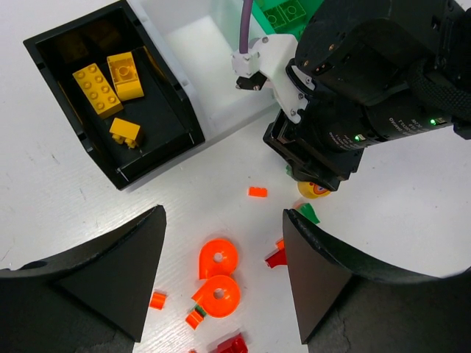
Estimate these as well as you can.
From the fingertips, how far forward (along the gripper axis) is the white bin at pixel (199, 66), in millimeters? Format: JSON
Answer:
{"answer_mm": 298}
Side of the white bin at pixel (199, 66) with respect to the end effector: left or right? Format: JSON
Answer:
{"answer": "left"}
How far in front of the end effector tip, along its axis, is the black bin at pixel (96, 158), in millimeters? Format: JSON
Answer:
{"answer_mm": 122}
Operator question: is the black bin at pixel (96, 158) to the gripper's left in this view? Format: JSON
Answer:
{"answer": true}
